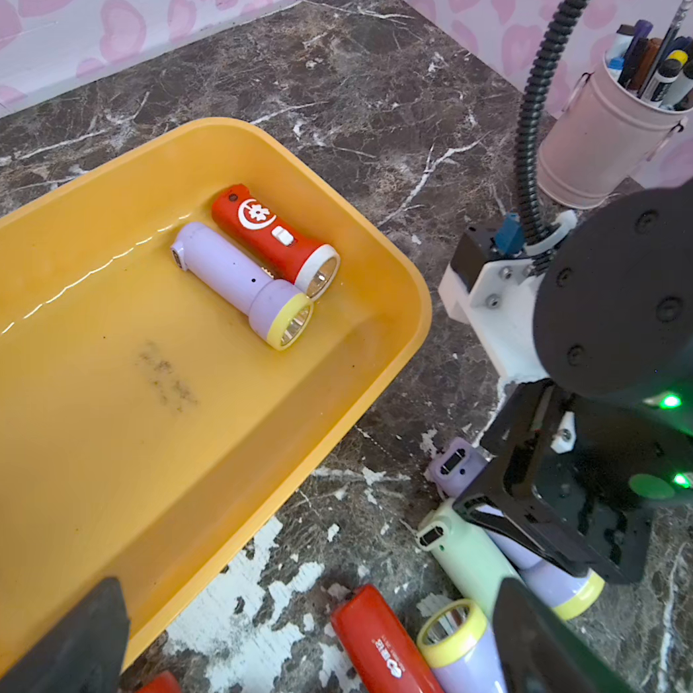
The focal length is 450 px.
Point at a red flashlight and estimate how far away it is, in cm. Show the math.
Location: (395, 672)
Edge pixels: (369, 691), (422, 659)
Apparent span = √((422 - 369)² + (691 - 659)²) = 62 px
Physical span ≈ 3.4 cm
Depth = focal length · physical span / apparent span = 450 · 3.4 / 62 = 24.7 cm
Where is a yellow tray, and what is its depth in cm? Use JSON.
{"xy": [34, 424], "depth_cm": 30.6}
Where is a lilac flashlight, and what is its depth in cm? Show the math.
Location: (276, 306)
Edge pixels: (182, 228), (301, 331)
Apparent span = √((301 - 182)² + (331 - 228)²) = 157 px
Physical span ≈ 12.2 cm
Depth = focal length · physical span / apparent span = 450 · 12.2 / 157 = 35.0 cm
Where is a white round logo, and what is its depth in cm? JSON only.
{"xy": [254, 215], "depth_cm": 37.2}
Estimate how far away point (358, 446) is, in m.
0.340
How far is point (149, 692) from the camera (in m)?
0.233
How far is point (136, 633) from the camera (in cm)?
21.0
